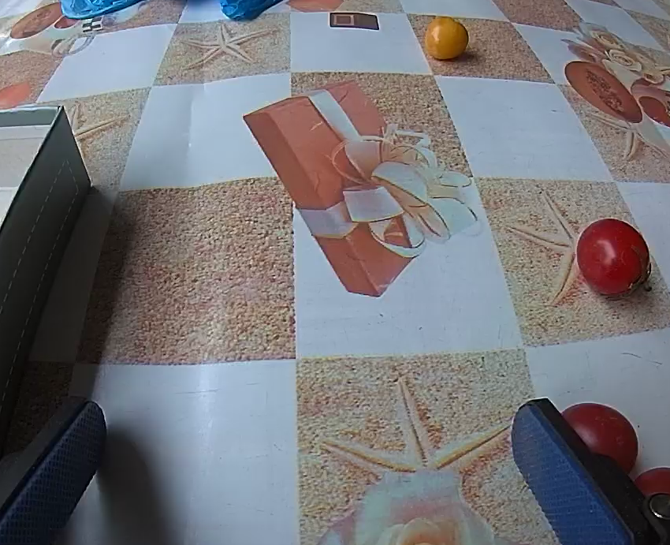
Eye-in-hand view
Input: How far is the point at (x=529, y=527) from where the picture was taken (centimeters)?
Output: ~10.0 cm
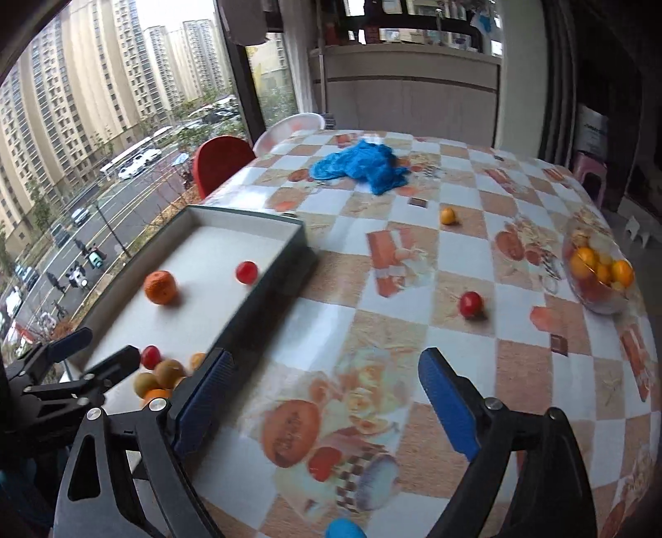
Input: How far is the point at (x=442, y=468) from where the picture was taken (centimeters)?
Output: ~12.2 cm
